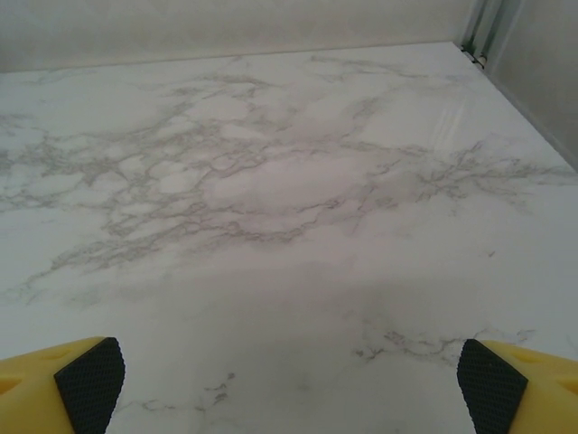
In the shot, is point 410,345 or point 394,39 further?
point 394,39

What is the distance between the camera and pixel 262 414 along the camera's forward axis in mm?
166

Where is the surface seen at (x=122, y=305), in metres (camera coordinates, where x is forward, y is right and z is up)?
(0.202, -0.095, -0.049)

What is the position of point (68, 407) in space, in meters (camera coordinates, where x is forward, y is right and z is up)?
(0.073, -0.046, -0.039)

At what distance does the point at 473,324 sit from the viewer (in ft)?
0.64

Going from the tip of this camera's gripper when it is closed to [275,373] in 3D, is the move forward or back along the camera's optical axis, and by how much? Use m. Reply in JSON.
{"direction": "forward", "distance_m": 0.085}

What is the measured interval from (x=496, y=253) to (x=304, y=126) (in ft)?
0.58

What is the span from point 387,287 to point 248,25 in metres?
0.35

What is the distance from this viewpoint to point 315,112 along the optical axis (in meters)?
0.32

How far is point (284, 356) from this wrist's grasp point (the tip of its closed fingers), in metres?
0.10

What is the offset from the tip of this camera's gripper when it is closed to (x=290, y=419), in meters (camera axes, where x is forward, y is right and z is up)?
(0.071, 0.000, -0.057)

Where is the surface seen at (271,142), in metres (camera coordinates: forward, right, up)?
(0.296, -0.015, 0.064)

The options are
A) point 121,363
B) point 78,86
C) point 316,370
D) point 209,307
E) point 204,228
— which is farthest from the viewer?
point 78,86

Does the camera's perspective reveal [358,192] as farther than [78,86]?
No

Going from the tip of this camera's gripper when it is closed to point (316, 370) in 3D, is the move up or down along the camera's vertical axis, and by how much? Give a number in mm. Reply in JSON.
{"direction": "down", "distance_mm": 40}

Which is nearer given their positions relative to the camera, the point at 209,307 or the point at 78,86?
the point at 209,307

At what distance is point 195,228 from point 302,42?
0.31 m

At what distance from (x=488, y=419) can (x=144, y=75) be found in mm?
401

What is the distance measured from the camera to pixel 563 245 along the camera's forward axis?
8.95 inches

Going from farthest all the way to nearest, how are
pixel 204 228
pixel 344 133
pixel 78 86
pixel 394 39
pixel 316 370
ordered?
pixel 394 39
pixel 78 86
pixel 344 133
pixel 204 228
pixel 316 370

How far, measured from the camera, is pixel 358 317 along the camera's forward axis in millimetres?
197

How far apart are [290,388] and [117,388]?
0.328 feet

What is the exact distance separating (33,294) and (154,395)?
10.1 centimetres

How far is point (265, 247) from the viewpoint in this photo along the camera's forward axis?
0.23m

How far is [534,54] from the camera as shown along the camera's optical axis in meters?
0.38

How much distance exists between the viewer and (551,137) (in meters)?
0.35

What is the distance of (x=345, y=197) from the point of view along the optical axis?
0.838 ft
